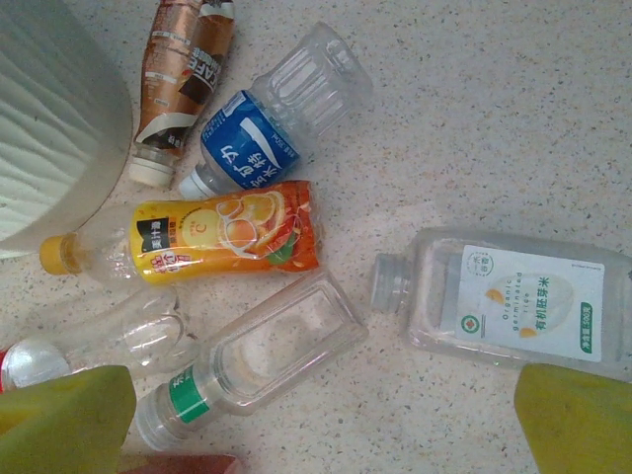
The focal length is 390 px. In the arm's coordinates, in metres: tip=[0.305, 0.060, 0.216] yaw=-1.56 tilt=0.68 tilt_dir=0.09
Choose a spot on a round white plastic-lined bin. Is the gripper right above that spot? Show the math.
Round white plastic-lined bin: at (64, 98)
Where the gripper would land: (339, 349)
Gap right in the picture ≈ -0.174 m
Gap up in the picture ≈ 0.161 m
Picture right, in the arm's axes = (cos(yaw), sin(yaw)) = (cos(-1.56), sin(-1.56)) = (0.011, -1.000)
Picture up, in the arm's axes = (-sin(yaw), cos(yaw)) = (1.000, 0.011)
Move = gap right × picture right + gap up × picture up = -0.174 × (0.011, -1.000) + 0.161 × (1.000, 0.011) = (0.159, 0.176) m
Goal = tip + move = (0.305, 0.060) + (0.159, 0.176) = (0.464, 0.236) m
Length of the move = √(0.159² + 0.176²) = 0.237 m
Lined up (within 0.02 m)? 0.237 ≥ 0.02, so no
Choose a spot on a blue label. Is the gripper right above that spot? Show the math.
Blue label: at (242, 140)
Where the gripper would land: (339, 349)
Gap right in the picture ≈ -0.062 m
Gap up in the picture ≈ 0.140 m
Picture right, in the arm's axes = (cos(yaw), sin(yaw)) = (cos(-1.56), sin(-1.56)) = (0.011, -1.000)
Picture up, in the arm's axes = (-sin(yaw), cos(yaw)) = (1.000, 0.011)
Move = gap right × picture right + gap up × picture up = -0.062 × (0.011, -1.000) + 0.140 × (1.000, 0.011) = (0.139, 0.064) m
Goal = tip + move = (0.305, 0.060) + (0.139, 0.064) = (0.444, 0.124) m
Length of the move = √(0.139² + 0.064²) = 0.153 m
Lined up (within 0.02 m)? 0.153 ≥ 0.02, so no
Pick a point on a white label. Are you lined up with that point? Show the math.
White label: at (527, 301)
Where the gripper would land: (339, 349)
Gap right in the picture ≈ 0.118 m
Gap up in the picture ≈ 0.027 m
Picture right, in the arm's axes = (cos(yaw), sin(yaw)) = (cos(-1.56), sin(-1.56)) = (0.011, -1.000)
Picture up, in the arm's axes = (-sin(yaw), cos(yaw)) = (1.000, 0.011)
Move = gap right × picture right + gap up × picture up = 0.118 × (0.011, -1.000) + 0.027 × (1.000, 0.011) = (0.028, -0.118) m
Goal = tip + move = (0.305, 0.060) + (0.028, -0.118) = (0.333, -0.058) m
Length of the move = √(0.028² + (-0.118)²) = 0.121 m
Lined up (within 0.02 m)? 0.121 ≥ 0.02, so no
